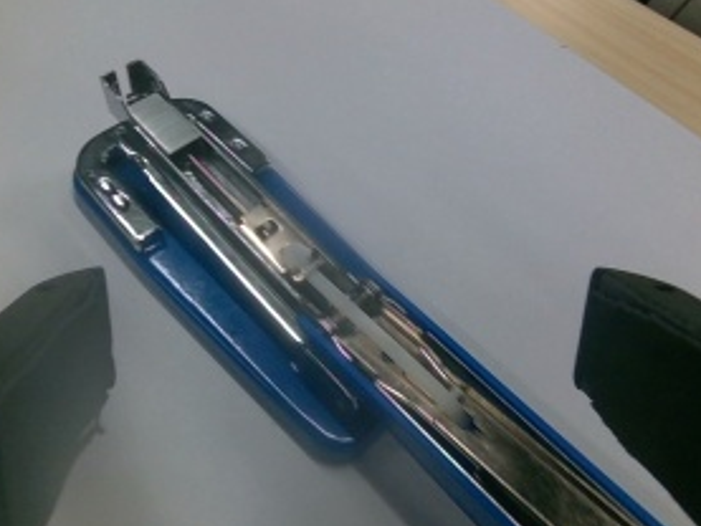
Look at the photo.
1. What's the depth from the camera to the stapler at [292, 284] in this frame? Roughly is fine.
14 cm.
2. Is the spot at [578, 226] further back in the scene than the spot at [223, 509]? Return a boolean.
True
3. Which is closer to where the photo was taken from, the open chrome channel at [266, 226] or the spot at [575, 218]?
The open chrome channel at [266, 226].
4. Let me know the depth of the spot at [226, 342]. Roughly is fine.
15 cm.
